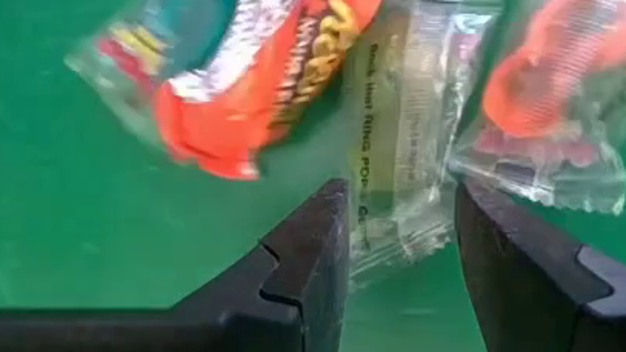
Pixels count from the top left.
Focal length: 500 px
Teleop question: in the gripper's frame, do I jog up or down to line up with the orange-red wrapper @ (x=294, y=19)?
It's up in the gripper's frame.

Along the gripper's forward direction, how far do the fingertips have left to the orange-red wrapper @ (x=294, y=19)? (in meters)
Looks like 0.021 meters.

